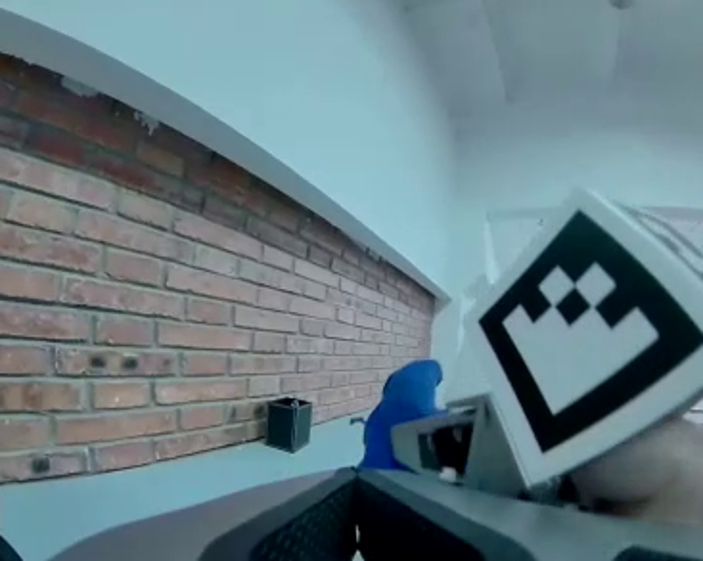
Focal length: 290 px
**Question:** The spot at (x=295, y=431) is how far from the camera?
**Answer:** 0.65 m

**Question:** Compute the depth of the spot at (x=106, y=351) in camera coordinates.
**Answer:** 0.42 m

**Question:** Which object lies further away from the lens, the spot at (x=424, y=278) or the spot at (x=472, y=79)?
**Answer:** the spot at (x=472, y=79)

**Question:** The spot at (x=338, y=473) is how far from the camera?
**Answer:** 0.09 m

